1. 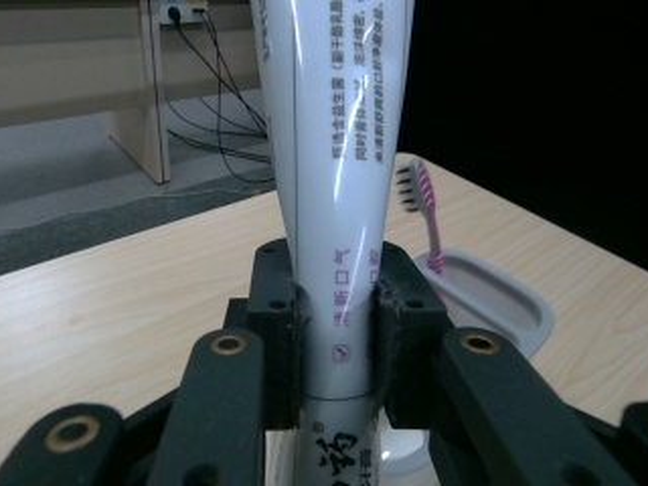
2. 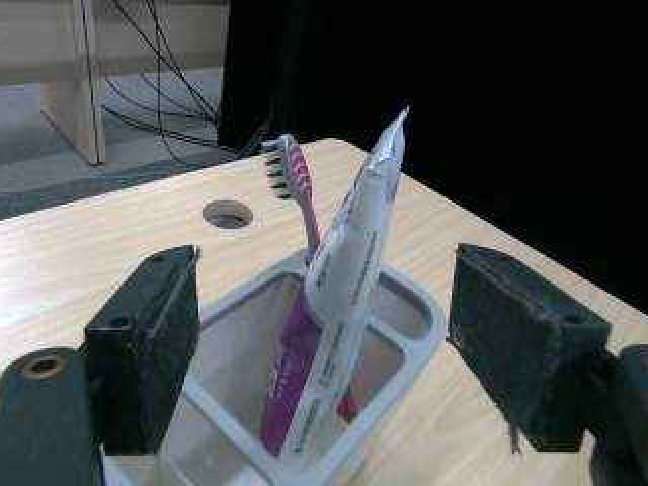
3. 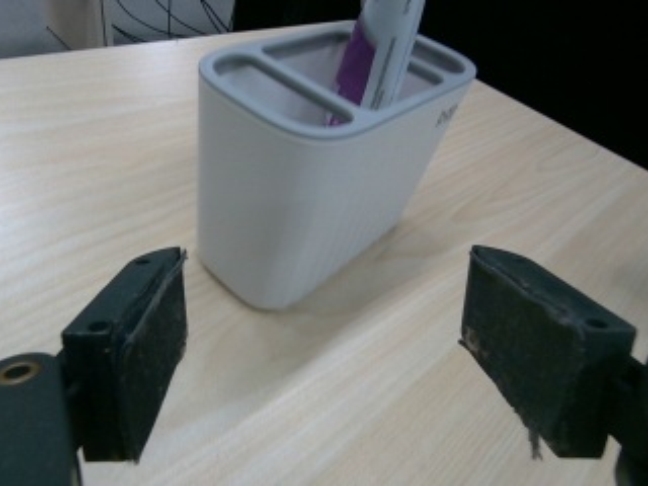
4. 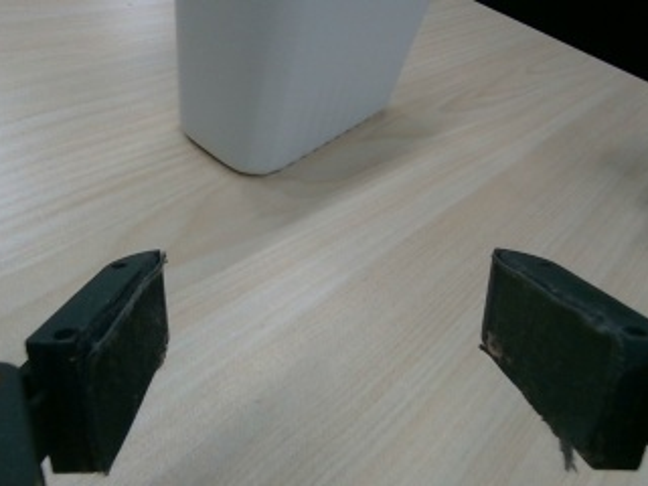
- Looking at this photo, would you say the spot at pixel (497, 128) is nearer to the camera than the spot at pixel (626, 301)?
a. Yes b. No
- b.
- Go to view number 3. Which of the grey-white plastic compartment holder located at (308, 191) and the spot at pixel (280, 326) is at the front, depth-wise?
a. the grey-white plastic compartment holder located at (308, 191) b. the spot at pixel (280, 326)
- a.
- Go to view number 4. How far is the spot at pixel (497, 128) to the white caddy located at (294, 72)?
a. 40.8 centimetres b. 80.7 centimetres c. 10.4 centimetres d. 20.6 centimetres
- d.
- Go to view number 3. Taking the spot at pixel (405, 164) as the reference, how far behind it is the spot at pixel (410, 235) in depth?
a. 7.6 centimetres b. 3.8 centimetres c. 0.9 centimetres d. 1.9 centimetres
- a.
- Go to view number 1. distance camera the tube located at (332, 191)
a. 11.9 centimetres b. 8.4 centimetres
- b.
